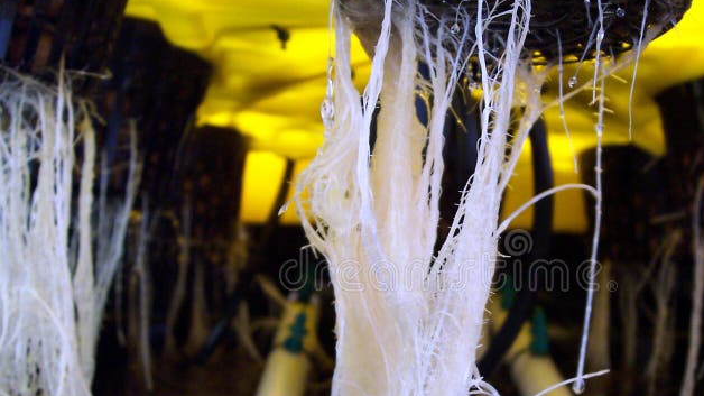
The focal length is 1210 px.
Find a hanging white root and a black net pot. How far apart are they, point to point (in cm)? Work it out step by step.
Hanging white root: pixel (696, 328), depth: about 47.5 cm
Black net pot: pixel (151, 108), depth: about 42.3 cm
Difference in the image plane: about 21.6 cm
Depth difference = 47.5 - 42.3 = 5.2 cm
Total distance = sqrt(difference in the image plane^2 + depth difference^2) = sqrt(21.6^2 + 5.2^2) = 22.2 cm
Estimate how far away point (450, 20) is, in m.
0.30
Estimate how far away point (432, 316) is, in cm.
29.1
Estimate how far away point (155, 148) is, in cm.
42.8
